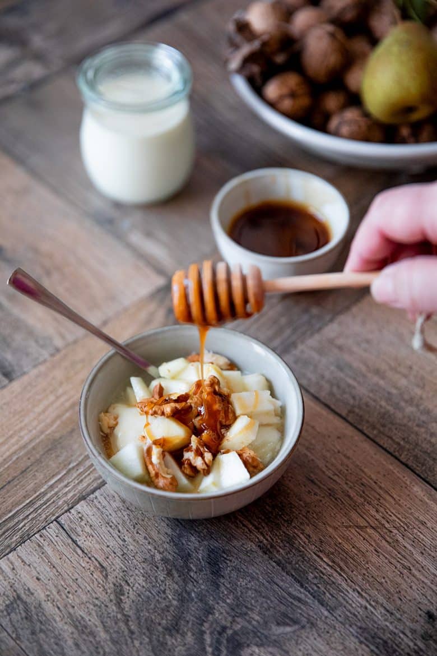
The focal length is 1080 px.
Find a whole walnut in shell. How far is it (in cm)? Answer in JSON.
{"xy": [324, 52], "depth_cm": 75.1}
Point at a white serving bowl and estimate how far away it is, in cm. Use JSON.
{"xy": [171, 349], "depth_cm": 61.2}
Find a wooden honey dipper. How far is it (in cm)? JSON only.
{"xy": [242, 289], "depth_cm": 54.3}
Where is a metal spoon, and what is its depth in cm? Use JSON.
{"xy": [73, 317], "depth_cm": 58.0}
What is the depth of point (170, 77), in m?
0.741
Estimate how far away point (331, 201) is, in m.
0.713
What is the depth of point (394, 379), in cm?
64.3
